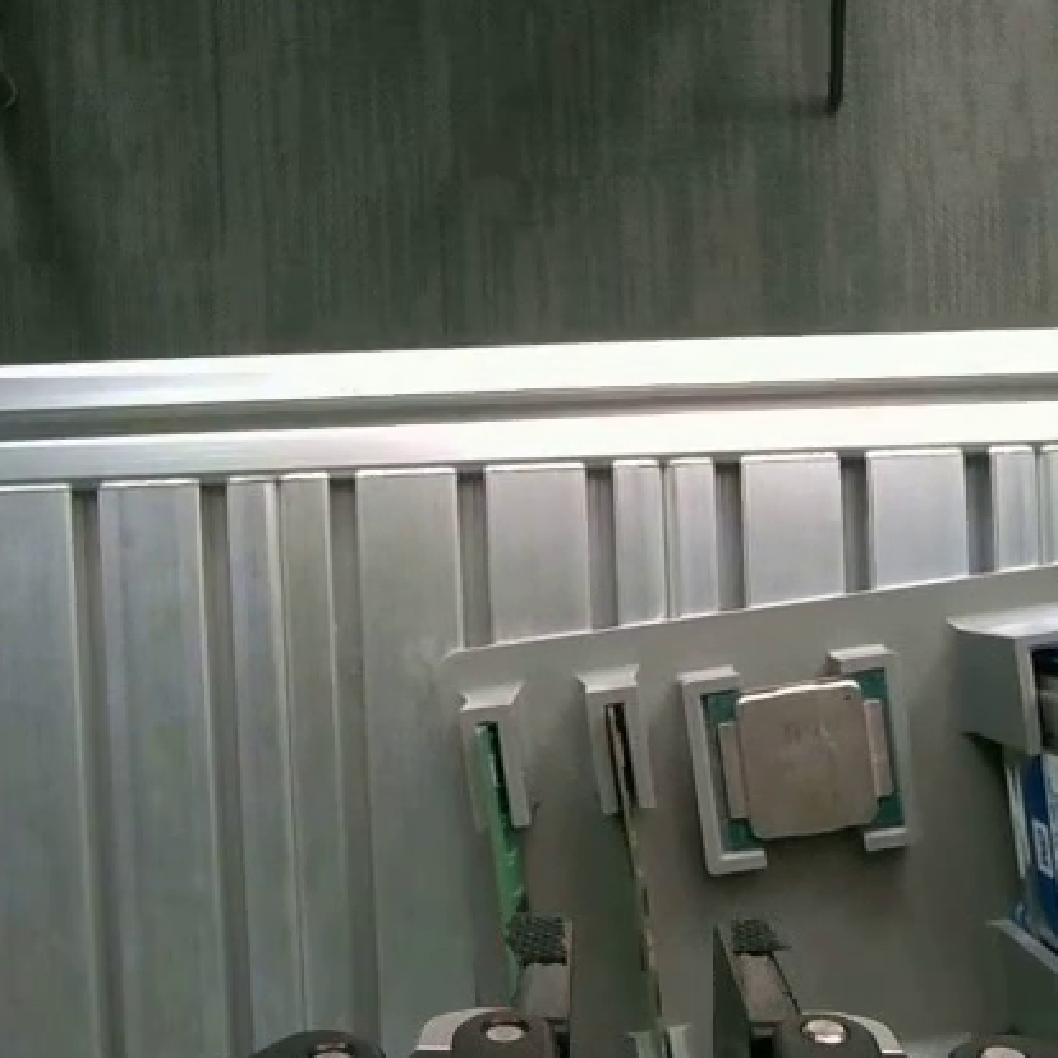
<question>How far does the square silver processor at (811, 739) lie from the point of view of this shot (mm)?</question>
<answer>295 millimeters or so.</answer>
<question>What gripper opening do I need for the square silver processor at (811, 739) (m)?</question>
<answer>I'd say 0.043 meters.</answer>
